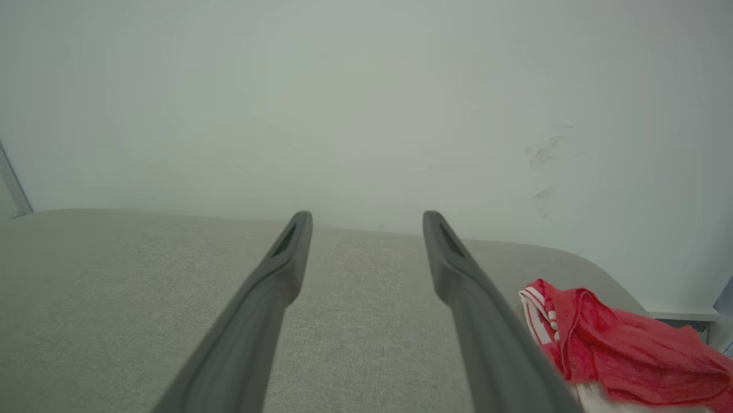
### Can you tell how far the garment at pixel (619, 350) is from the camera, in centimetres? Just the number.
22.0

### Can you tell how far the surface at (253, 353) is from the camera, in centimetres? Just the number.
6.1

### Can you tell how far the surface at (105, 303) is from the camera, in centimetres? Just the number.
30.4

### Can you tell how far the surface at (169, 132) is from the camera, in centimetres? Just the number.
66.2

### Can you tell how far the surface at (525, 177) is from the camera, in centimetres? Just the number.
59.0

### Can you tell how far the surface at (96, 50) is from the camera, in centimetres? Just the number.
61.1

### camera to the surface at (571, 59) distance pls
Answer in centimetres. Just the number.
50.0

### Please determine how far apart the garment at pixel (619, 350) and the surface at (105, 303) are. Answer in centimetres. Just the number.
51.3

